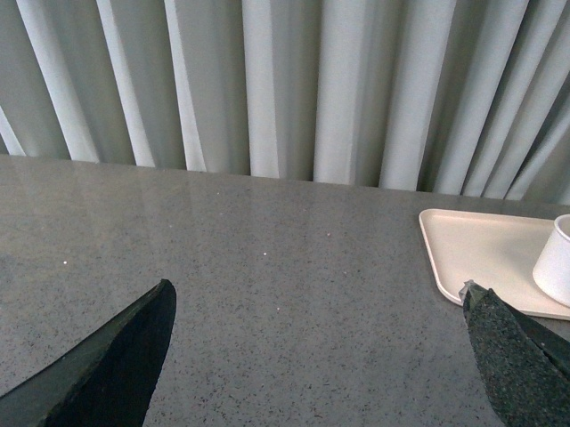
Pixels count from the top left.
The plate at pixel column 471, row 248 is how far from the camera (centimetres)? around 52.2 centimetres
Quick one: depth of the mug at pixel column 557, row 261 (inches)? around 16.0 inches
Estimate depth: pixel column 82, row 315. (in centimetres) around 40.1 centimetres
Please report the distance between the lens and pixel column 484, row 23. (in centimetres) around 51.6 centimetres
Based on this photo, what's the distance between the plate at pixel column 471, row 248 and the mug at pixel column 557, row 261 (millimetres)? around 122 millimetres
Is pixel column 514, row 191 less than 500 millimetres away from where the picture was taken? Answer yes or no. no
